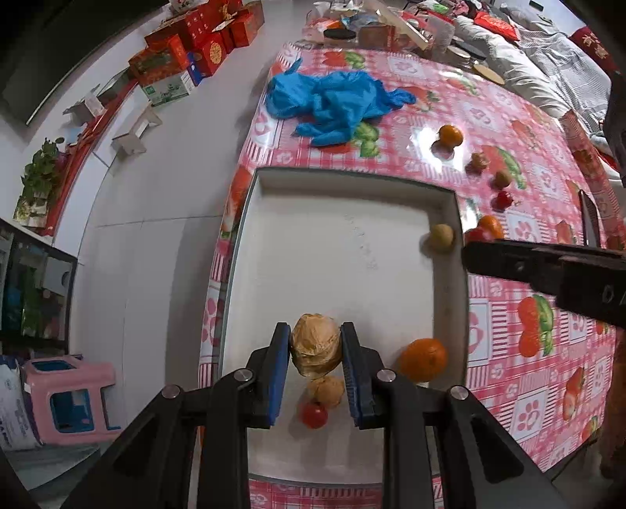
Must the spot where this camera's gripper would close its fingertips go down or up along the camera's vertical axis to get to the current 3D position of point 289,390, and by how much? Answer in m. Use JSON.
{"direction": "down", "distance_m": 0.076}

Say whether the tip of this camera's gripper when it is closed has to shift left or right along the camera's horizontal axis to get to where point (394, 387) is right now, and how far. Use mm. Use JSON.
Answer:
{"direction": "right", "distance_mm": 26}

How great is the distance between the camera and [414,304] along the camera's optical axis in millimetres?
215

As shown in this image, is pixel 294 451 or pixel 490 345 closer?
pixel 294 451

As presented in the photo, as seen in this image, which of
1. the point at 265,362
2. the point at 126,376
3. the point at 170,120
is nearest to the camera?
the point at 265,362

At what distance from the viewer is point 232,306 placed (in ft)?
0.638

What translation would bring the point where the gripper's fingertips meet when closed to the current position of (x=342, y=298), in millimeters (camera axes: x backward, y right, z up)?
(-88, 24, 6)

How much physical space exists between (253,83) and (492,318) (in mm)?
1616

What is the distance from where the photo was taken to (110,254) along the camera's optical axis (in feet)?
2.775

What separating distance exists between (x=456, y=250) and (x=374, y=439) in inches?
7.89

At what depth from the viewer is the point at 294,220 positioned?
240 millimetres

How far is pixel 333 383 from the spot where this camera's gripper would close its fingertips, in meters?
0.076

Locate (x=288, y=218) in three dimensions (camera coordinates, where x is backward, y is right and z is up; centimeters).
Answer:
(-24.1, -2.8, 5.0)

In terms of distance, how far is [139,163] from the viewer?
0.991m

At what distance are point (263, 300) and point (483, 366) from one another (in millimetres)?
241

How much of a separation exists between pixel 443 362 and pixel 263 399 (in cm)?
16.5

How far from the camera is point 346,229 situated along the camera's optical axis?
0.775 ft

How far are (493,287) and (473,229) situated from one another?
7.0 cm

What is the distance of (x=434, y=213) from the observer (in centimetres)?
24.1

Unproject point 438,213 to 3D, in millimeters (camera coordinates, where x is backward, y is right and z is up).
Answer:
(-241, 137, 60)

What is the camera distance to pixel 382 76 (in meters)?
0.326

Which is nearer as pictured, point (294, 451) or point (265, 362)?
point (265, 362)

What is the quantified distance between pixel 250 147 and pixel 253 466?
13.49 inches

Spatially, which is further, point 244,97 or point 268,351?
point 244,97

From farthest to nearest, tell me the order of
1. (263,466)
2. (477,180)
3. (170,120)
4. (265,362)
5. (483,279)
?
1. (170,120)
2. (477,180)
3. (483,279)
4. (263,466)
5. (265,362)

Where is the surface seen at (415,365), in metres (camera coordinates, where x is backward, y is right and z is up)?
(-0.176, 0.082, -0.081)

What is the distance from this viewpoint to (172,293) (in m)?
0.783
